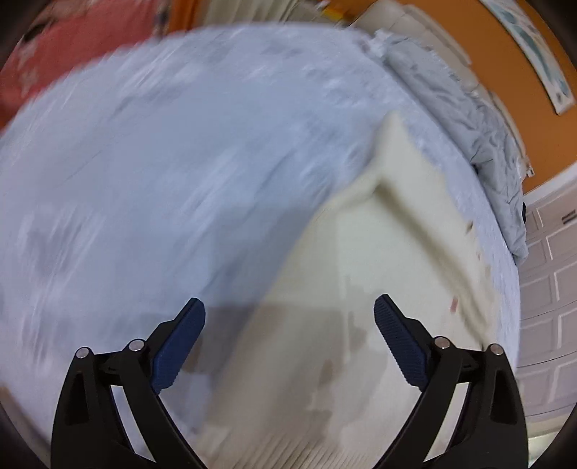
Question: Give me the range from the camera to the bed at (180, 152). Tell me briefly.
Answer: Looks like 6.3 inches.

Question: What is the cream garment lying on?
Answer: The bed

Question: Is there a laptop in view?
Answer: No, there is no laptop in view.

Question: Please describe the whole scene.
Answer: A cream piece of clothing is spread out on a bed with a pale blue-grey patterned cover, and a crumpled grey cloth lies near the far edge. Two black gripper fingers with dark blue pads reach in from the bottom. An orange wall with part of a picture and a pale panelled surface can be seen at the upper right, with something red at the upper left.

